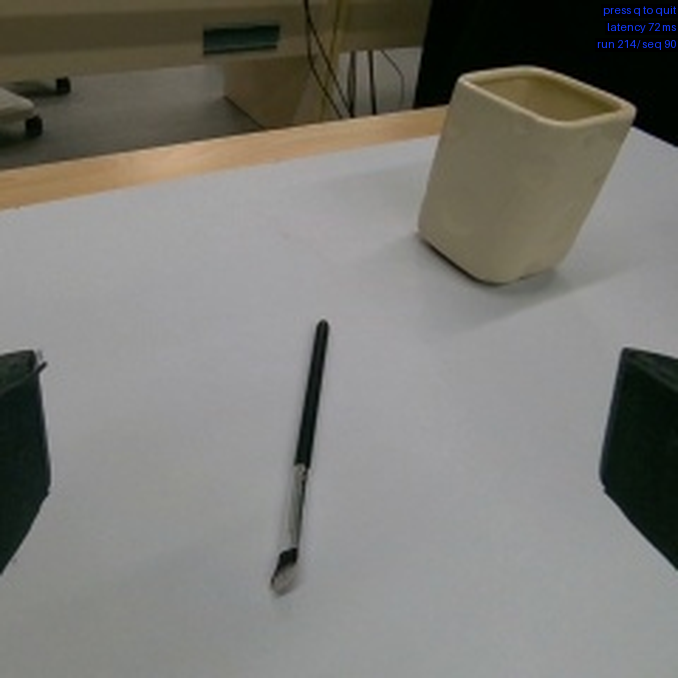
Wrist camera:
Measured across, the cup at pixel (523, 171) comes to 10 cm.
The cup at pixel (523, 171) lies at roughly 33 cm from the camera.
